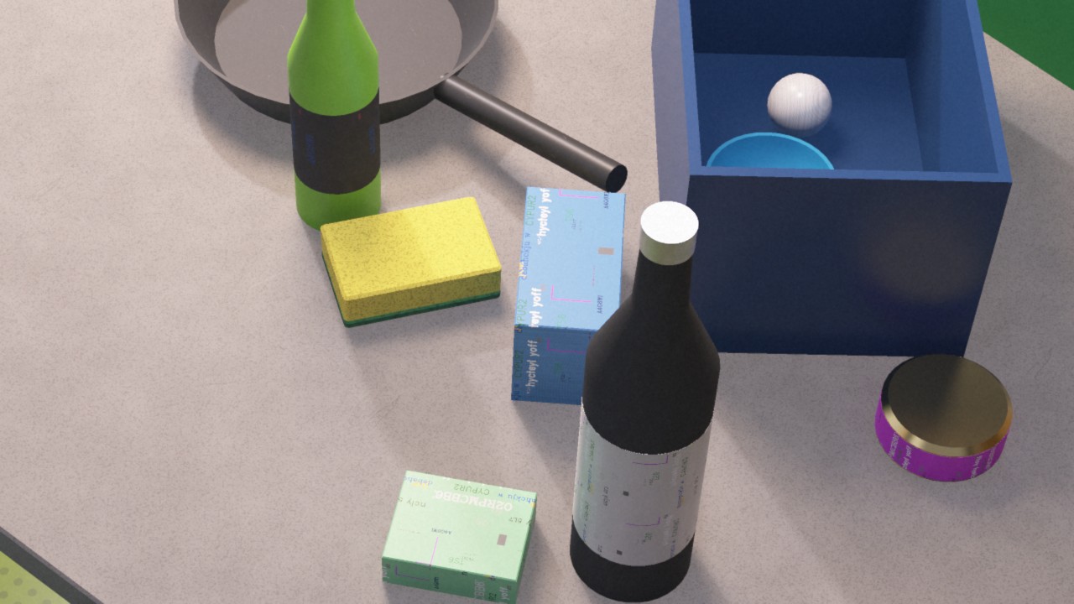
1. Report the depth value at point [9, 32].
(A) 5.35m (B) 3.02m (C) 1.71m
(C)
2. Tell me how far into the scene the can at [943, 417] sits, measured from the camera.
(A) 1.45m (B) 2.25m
(A)
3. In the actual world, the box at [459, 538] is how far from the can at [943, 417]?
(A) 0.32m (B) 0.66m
(A)
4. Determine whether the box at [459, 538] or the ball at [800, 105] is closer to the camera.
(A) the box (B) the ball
(A)
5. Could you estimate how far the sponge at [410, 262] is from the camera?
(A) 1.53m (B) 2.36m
(A)
